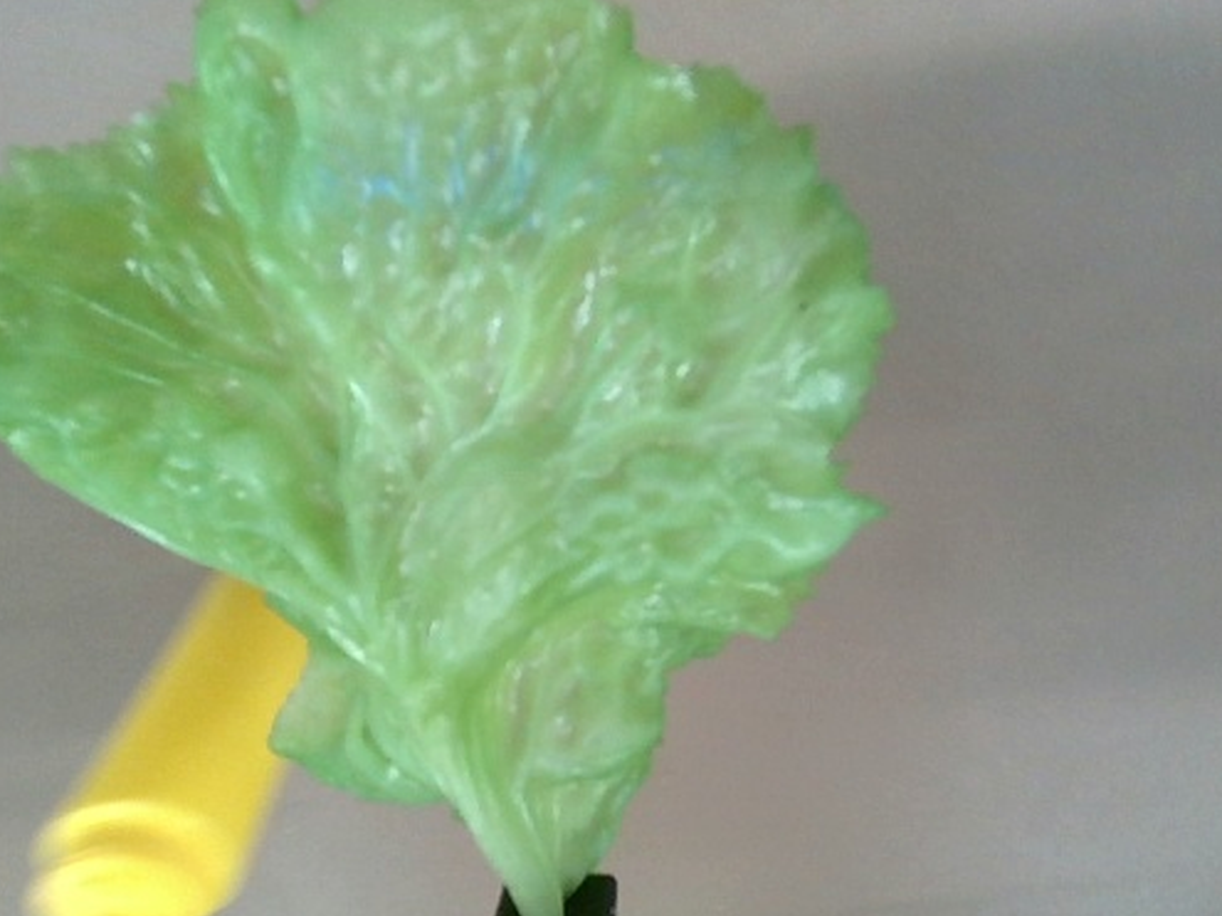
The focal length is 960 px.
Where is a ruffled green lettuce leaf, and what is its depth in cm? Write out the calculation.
Pixel: (438, 433)
Opposite edges: (123, 127), (784, 620)
Span in pixels = √((784 − 123)² + (620 − 127)²) = 825 px
Actual span ≈ 10.0 cm
Depth = focal length × actual span ÷ span in pixels = 960 × 10.0 ÷ 825 = 11.6 cm
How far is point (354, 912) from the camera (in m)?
0.474
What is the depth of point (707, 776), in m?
0.430
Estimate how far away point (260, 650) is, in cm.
31.1
